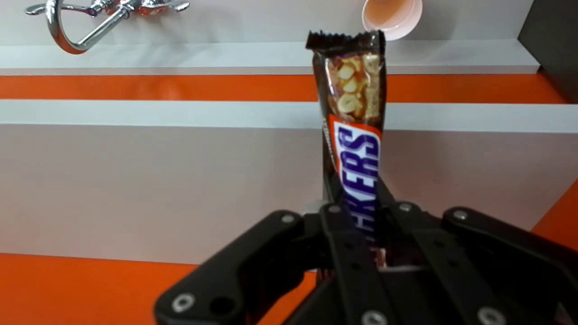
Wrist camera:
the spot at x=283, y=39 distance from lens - 0.694 m
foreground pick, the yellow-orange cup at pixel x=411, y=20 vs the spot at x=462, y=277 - The spot at x=462, y=277
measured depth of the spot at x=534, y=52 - 0.604 m
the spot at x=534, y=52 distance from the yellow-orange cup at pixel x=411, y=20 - 0.254 m
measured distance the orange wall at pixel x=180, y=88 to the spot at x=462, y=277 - 0.618 m
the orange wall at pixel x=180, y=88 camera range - 0.622 m
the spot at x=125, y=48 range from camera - 0.709 m
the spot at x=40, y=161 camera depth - 0.243 m
